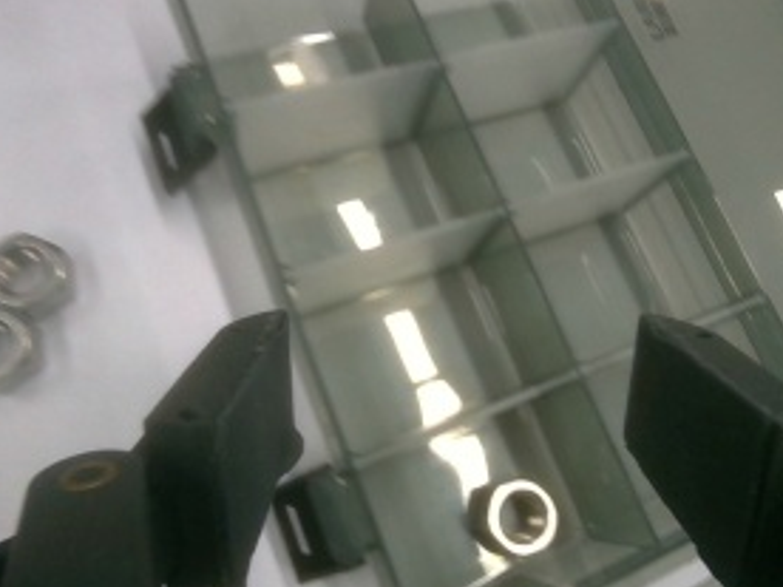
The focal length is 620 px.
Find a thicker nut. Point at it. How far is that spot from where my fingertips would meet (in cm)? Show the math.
Where the fingertips would meet: at (453, 348), depth ≈ 11.2 cm
Thicker nut: at (24, 262), depth ≈ 17.5 cm
Forward = object depth - fingertip depth = 17.5 - 11.2 = 6.3 cm
Right of the fingertips ≈ -11.7 cm
Down from the fingertips ≈ -2.1 cm
Distance = sqrt(forward^2 + right^2 + down^2) = sqrt(6.3^2 + (-11.7)^2 + (-2.1)^2) = 13.5 cm
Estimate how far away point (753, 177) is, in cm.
24.1
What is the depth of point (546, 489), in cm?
18.7
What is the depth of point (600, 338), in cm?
20.8
